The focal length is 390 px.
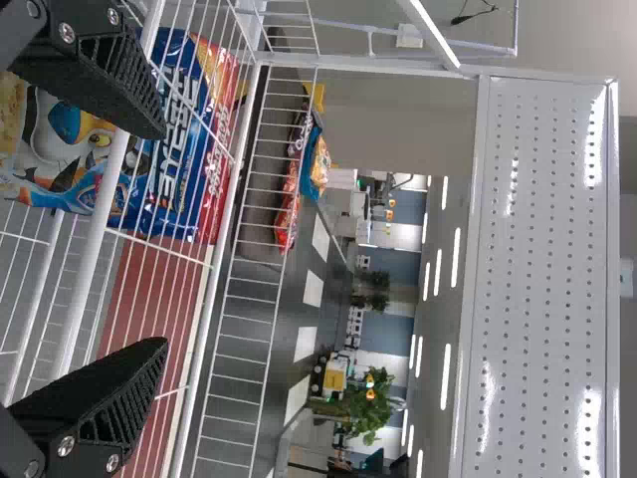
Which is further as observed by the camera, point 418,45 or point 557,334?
point 418,45

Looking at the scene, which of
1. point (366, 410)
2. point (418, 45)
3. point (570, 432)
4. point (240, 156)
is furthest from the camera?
point (366, 410)

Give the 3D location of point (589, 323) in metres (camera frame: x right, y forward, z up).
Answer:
(0.325, 0.473, -0.106)

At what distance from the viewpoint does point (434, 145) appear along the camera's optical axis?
1986 millimetres

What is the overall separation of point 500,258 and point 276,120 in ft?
3.350

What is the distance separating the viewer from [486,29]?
165.8cm

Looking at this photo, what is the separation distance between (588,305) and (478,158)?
0.231 meters

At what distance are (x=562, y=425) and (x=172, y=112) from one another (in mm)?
606

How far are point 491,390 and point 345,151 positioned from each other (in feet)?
6.112

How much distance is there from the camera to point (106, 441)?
0.115 metres

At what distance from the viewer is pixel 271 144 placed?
1.317 m

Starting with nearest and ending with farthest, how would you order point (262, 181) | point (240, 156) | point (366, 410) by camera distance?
point (240, 156), point (262, 181), point (366, 410)

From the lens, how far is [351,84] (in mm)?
1776

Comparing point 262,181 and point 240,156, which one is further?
point 262,181

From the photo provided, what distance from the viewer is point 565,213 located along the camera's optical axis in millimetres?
504

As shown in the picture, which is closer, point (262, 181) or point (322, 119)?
point (262, 181)

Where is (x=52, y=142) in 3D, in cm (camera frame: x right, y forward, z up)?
(-31.9, 45.8, 11.1)

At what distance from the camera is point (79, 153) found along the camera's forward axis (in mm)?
464

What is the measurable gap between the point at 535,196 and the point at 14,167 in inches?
25.37

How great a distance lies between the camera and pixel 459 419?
468mm

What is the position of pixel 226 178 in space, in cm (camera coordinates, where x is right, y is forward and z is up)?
(-14.4, 58.7, 8.7)

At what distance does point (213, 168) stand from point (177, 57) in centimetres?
14.7

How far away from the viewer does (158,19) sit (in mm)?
362
